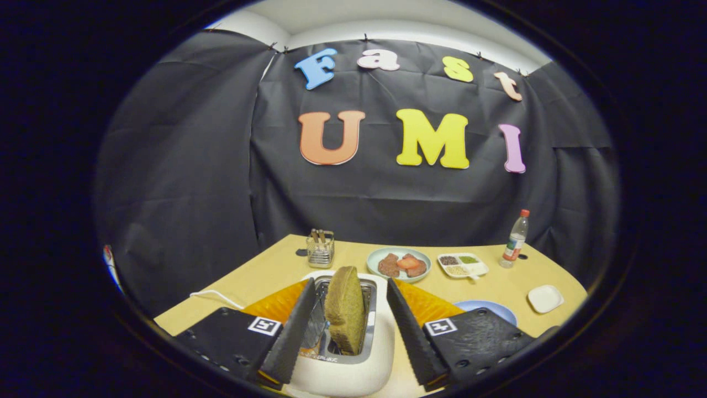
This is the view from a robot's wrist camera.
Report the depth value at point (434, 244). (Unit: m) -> approximately 0.786 m
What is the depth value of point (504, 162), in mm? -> approximately 656 mm
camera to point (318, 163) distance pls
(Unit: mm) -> approximately 789 mm
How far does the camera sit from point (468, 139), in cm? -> approximately 68.7 cm
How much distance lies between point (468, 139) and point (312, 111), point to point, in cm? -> approximately 78.2 cm
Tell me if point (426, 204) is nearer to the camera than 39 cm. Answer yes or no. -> no
